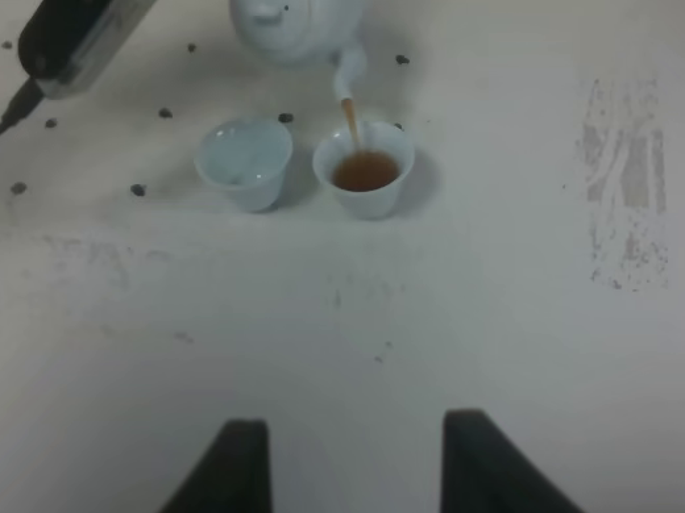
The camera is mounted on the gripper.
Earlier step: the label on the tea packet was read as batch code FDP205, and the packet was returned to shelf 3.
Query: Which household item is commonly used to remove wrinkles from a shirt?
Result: A clothes iron
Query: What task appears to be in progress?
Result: Pouring tea
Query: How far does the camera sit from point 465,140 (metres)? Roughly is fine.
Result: 0.51 m
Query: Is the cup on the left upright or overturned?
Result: The cup on the left is upright.
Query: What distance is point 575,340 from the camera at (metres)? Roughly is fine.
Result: 0.41 m
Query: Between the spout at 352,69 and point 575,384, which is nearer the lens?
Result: point 575,384
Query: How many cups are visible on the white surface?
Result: Two cups
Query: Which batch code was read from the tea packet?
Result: FDP205
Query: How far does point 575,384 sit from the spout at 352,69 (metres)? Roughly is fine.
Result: 0.23 m
